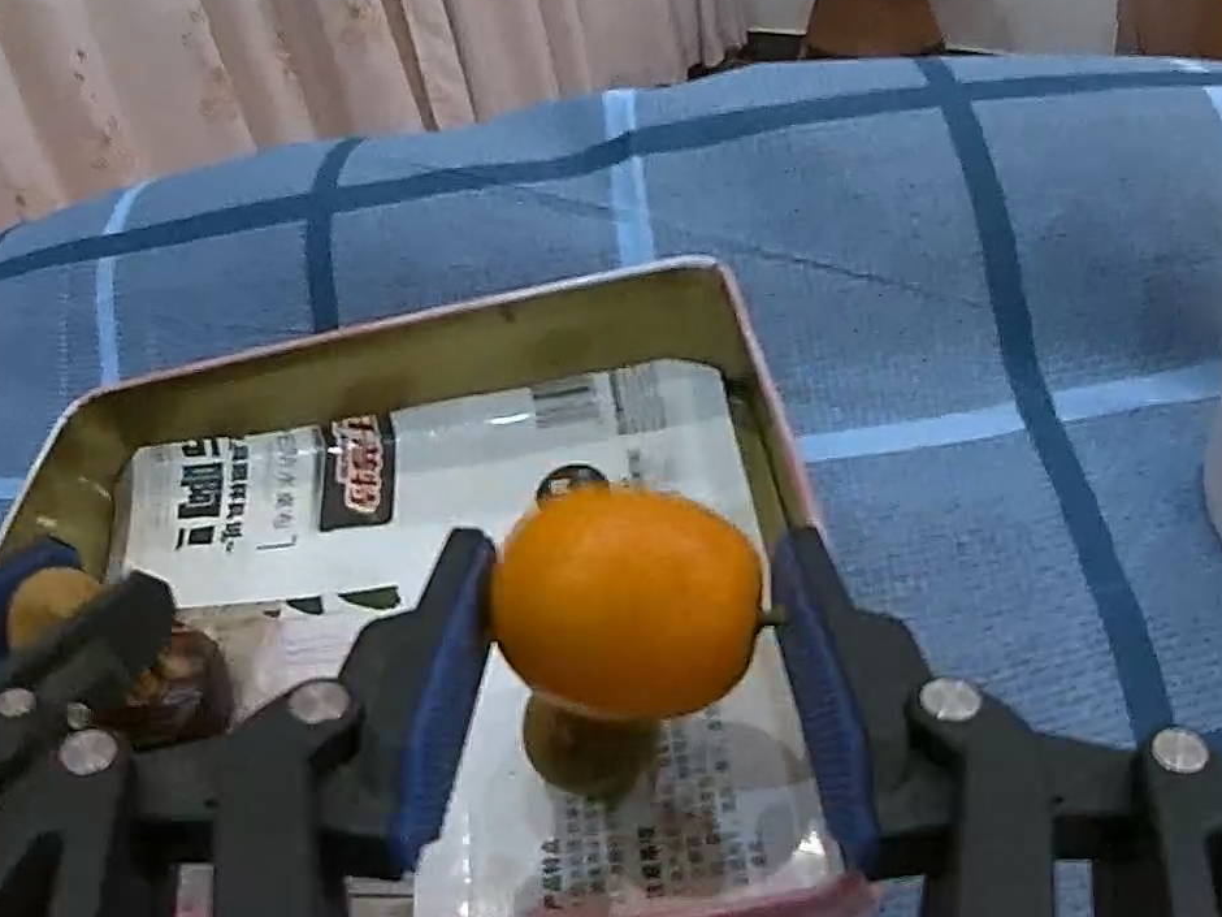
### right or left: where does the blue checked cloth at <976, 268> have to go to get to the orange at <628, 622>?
left

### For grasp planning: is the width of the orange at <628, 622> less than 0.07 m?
yep

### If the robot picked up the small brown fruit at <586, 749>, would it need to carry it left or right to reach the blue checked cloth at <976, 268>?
right

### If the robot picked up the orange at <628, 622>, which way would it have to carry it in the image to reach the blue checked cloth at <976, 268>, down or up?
up

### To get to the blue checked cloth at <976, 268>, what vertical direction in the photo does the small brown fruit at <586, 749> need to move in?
up

